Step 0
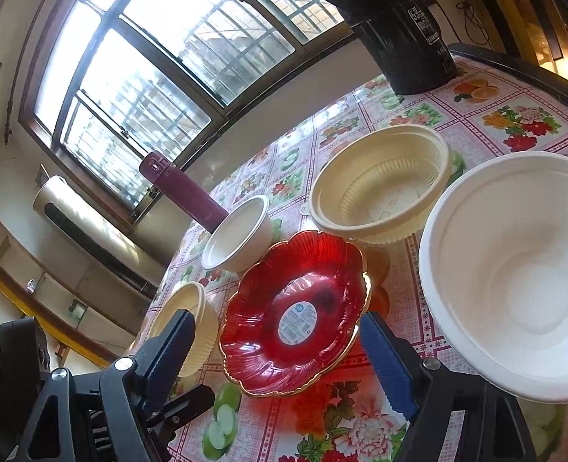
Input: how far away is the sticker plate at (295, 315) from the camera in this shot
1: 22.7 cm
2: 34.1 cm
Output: 1
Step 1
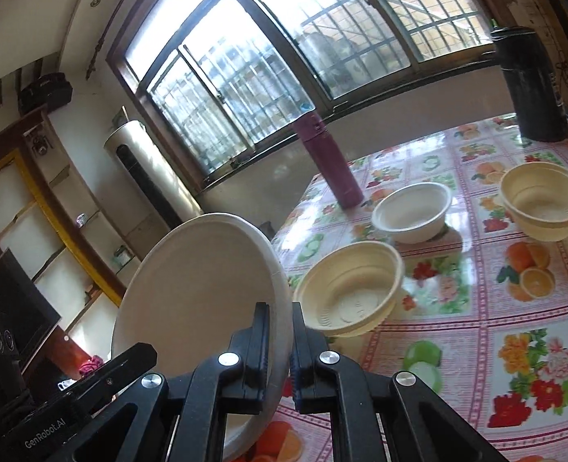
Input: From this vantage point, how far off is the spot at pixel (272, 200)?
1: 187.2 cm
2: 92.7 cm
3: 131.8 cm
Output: 1
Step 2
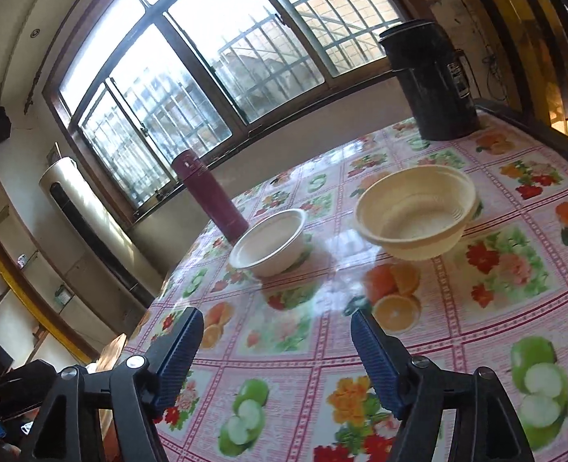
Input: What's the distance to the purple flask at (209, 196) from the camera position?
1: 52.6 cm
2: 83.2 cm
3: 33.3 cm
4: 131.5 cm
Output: 1
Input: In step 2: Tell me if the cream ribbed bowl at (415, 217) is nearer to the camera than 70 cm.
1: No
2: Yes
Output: 2
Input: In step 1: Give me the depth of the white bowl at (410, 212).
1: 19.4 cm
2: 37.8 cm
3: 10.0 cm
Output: 2
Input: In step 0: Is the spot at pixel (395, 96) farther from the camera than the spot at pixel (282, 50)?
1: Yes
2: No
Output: 2
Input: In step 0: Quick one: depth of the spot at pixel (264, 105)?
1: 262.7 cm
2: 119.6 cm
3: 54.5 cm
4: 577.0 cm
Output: 2
